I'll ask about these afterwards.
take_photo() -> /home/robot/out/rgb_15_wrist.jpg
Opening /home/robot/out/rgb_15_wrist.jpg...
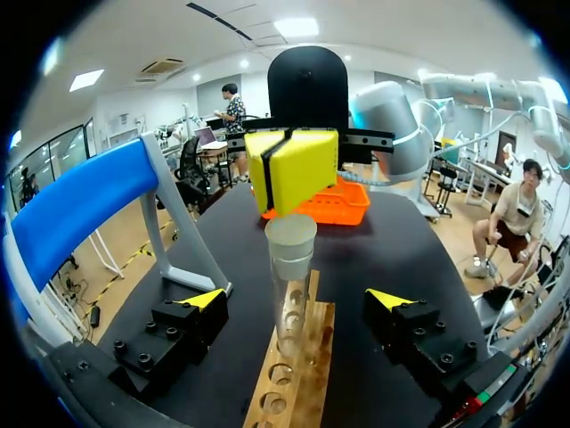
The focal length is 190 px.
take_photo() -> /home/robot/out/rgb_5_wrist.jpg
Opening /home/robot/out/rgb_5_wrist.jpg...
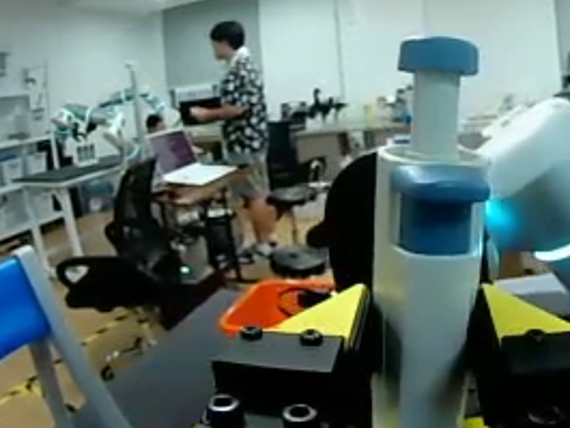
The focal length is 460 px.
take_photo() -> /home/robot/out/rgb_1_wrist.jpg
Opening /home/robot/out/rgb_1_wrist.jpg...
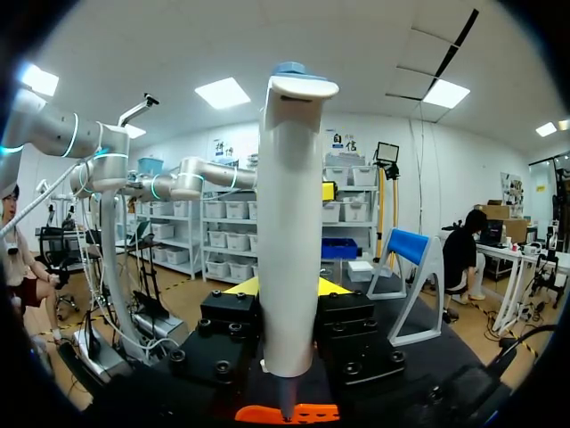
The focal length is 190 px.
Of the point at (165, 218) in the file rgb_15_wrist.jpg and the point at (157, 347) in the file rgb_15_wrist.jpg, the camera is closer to the point at (157, 347) in the file rgb_15_wrist.jpg.
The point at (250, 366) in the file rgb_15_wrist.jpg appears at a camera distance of 192 mm.
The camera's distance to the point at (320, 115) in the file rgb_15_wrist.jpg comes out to 133 mm.
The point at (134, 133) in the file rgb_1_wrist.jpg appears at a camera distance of 2765 mm.
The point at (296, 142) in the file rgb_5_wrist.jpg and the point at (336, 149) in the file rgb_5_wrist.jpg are 386 mm apart.
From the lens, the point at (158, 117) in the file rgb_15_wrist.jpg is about 3406 mm away.
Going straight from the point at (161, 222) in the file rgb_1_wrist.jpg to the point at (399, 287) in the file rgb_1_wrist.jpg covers 3941 mm.
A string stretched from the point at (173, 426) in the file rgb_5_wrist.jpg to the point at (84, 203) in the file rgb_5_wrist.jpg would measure 5124 mm.
